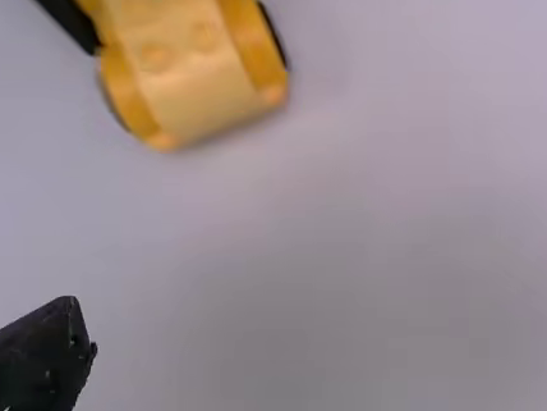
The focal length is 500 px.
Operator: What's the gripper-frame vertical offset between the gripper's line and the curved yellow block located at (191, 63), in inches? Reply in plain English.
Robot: Move 1.1 inches up.
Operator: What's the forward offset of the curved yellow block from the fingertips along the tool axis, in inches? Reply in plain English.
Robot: 3.0 inches.
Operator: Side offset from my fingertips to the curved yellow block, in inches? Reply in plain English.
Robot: Best guess: 1.7 inches to the left.
